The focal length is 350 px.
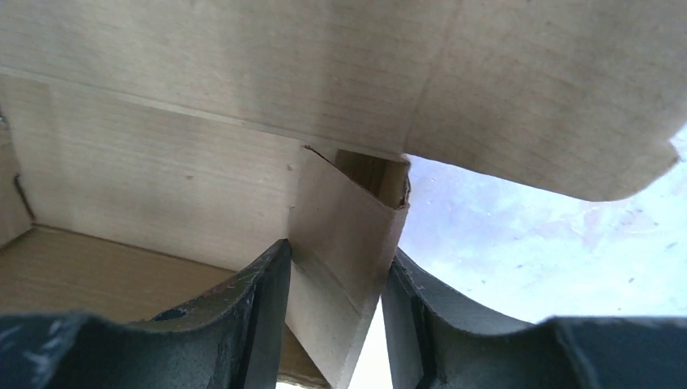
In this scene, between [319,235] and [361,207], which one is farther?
[319,235]

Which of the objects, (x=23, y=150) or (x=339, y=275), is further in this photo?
(x=23, y=150)

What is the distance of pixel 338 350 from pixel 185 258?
0.312 feet

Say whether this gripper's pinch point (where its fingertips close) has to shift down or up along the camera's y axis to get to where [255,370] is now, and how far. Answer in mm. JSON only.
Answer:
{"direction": "down", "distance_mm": 22}

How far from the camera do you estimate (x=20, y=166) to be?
160 millimetres

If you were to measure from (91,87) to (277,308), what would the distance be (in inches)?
3.32

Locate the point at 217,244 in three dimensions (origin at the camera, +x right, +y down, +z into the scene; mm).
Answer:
(-63, 24, 175)

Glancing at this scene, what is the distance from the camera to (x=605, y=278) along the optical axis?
169 mm

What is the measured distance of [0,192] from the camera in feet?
0.510

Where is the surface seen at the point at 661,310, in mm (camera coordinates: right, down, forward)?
(160, 57, 174)

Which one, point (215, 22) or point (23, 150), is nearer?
point (215, 22)

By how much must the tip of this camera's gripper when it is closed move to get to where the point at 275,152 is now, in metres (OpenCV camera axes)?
(-0.025, -0.039, 0.001)

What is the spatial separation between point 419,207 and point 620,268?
0.102 m

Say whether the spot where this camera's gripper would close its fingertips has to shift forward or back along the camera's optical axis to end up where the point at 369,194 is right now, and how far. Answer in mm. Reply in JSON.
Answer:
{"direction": "back", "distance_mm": 36}

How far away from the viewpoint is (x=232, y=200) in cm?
16.3

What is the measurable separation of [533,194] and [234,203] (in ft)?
0.441

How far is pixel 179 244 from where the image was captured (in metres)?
0.176

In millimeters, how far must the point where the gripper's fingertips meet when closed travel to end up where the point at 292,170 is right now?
37

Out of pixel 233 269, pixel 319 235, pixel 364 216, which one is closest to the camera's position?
pixel 364 216

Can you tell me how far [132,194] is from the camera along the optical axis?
0.165m

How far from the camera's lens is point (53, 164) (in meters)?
0.160

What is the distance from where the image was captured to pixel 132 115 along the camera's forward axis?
0.483ft

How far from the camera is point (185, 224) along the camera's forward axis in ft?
0.561

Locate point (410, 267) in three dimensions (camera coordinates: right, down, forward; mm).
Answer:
(20, 22, 107)

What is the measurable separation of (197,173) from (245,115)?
0.238 ft

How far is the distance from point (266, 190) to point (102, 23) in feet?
0.284

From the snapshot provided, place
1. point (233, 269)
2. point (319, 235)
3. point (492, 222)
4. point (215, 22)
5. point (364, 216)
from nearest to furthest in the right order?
point (215, 22) → point (364, 216) → point (319, 235) → point (492, 222) → point (233, 269)
